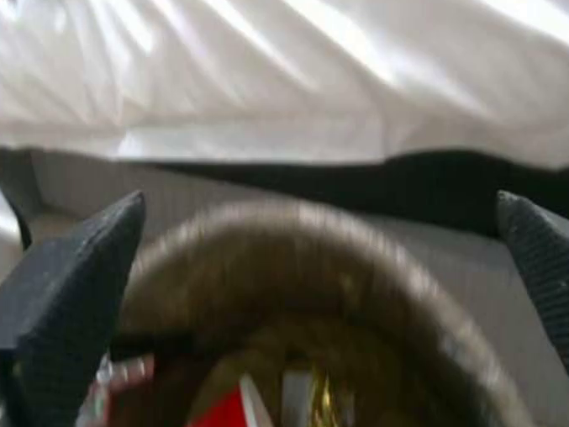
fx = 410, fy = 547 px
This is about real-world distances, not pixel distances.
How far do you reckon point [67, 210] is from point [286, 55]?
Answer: They're about 27.7 inches apart.
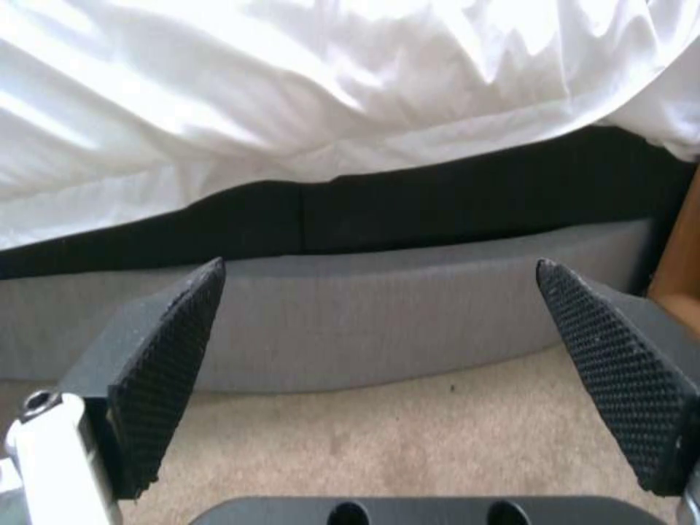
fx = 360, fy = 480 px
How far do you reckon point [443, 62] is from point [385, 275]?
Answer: They're about 9.5 inches apart.
